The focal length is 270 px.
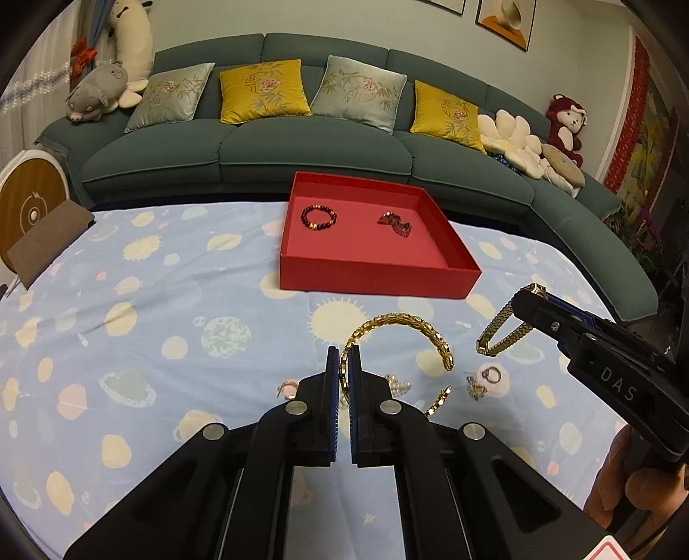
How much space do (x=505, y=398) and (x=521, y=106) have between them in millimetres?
2082

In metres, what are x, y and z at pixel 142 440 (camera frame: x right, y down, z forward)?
(-0.170, 0.126, 0.147)

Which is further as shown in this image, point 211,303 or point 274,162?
point 274,162

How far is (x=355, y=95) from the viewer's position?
40.07 inches

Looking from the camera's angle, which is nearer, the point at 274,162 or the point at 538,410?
the point at 538,410

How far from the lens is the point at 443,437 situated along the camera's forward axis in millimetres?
67

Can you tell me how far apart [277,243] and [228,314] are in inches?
5.21

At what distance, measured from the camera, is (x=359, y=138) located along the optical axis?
901 millimetres

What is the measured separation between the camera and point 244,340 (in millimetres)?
242

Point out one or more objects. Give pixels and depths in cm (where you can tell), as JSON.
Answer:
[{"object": "red tray", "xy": [375, 280], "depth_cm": 29.4}, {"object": "green sofa", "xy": [310, 147], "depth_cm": 82.5}, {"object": "dark red trinket", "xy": [395, 224], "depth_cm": 42.9}, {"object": "brown card", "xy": [48, 241]}, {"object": "gold chain bracelet", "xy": [414, 331]}, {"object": "dark bead bracelet", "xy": [319, 218]}]

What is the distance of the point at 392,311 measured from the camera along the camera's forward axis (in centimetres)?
29.9

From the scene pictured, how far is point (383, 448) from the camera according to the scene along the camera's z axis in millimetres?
64

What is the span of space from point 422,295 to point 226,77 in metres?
1.386

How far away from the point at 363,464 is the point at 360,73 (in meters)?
1.444

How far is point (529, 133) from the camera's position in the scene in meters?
1.337

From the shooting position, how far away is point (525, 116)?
1303 mm

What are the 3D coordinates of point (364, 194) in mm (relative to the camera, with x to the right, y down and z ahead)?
(35, -174, 465)

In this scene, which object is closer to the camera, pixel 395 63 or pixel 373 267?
pixel 373 267
